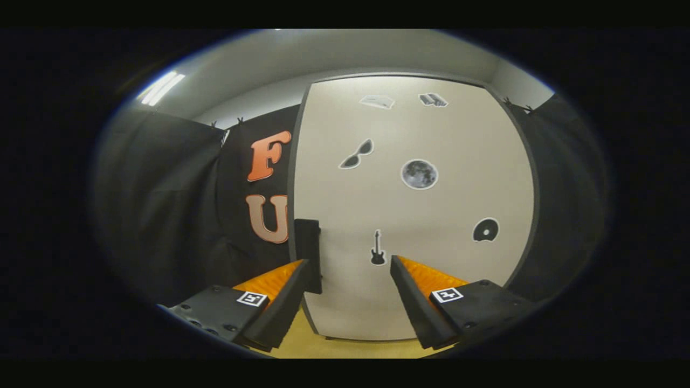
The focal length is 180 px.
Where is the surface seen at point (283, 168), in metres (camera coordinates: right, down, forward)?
(-0.354, -0.199, 0.896)

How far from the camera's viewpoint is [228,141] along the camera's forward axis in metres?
1.03

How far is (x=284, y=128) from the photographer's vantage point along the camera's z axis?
0.93 m

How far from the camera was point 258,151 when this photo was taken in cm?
94.8

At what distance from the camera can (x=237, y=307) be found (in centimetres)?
6.2

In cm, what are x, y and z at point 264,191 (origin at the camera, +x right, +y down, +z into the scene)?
(-47.9, -6.5, 91.7)

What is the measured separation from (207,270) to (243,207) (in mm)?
572

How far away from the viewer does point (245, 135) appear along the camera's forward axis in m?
1.00

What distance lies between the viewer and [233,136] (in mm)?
1029

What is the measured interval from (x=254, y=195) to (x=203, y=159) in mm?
541

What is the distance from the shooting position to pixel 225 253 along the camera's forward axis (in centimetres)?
92.6

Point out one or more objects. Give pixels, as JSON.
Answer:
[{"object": "bright ceiling light", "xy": [161, 88]}, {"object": "dark round disc sticker", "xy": [485, 229]}, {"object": "round moon sticker", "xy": [419, 173]}, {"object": "dark handle", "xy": [308, 253]}, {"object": "cabinet door", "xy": [430, 215]}, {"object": "yellow wooden tabletop", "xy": [345, 348]}]

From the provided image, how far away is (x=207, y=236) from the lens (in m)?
0.85

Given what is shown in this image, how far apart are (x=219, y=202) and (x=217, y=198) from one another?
0.04m

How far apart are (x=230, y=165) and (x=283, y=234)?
0.68 m
